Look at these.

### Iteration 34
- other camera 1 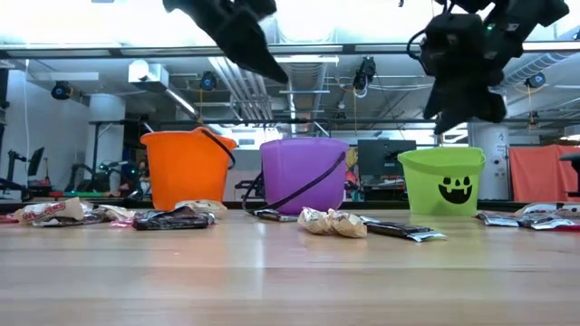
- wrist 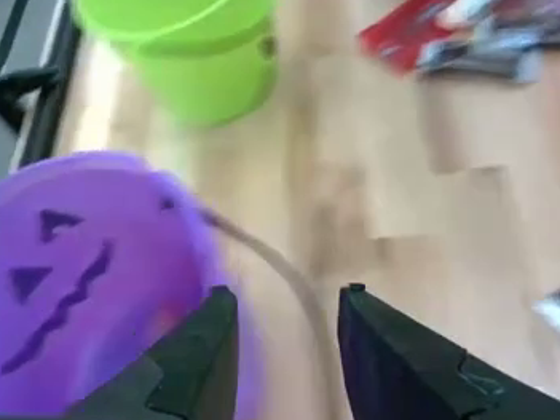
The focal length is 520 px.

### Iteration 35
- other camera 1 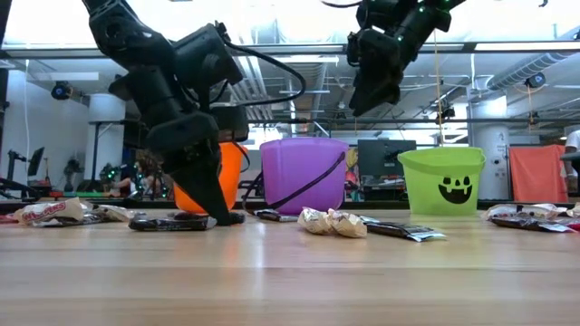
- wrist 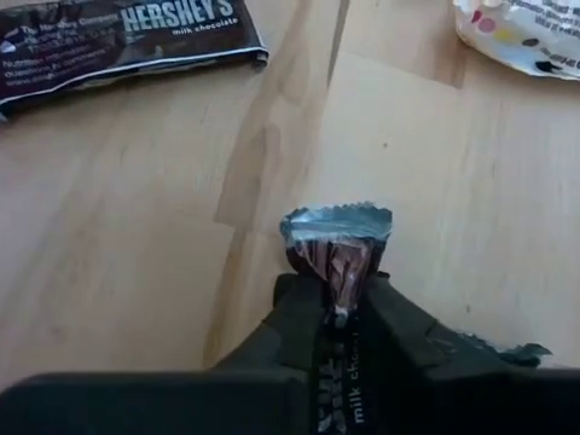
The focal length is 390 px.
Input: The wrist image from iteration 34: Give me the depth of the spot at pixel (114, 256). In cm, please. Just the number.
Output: 33.0
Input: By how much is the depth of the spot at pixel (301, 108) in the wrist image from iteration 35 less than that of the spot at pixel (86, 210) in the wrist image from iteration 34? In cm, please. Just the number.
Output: 17.7
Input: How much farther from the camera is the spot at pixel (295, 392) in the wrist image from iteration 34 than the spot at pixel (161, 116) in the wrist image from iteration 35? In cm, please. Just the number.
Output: 20.1
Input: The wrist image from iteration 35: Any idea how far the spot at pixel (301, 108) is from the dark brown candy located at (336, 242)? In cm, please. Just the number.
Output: 4.4
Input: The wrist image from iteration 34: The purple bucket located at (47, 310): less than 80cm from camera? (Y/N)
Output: Y
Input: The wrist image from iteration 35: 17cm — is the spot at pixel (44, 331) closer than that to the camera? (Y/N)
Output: Y
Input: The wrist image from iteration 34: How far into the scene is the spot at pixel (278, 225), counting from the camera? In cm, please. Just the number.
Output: 37.1
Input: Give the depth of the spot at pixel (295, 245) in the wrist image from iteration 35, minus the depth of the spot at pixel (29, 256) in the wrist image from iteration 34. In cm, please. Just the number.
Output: -20.0
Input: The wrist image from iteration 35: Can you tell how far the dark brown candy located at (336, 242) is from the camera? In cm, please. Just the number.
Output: 9.9
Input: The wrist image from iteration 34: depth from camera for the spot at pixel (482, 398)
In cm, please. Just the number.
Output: 6.3
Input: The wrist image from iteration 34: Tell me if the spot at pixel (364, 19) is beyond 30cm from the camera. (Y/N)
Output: Y
